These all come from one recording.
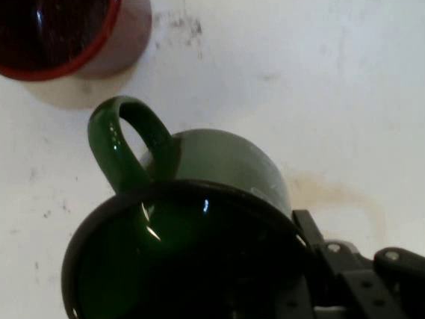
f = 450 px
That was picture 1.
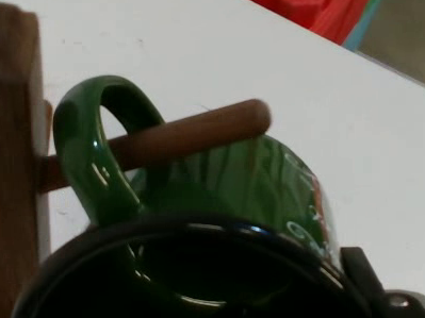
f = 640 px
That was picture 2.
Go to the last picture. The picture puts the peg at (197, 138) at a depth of 15.1 cm.
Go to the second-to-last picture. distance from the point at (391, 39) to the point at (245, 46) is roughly 9.5 cm
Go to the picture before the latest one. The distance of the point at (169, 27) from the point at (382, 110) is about 15.5 cm.
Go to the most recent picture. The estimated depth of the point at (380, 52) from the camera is 159.4 cm.
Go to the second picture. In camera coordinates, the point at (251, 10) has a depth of 67.7 cm.
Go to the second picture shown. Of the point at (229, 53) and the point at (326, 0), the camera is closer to the point at (229, 53).
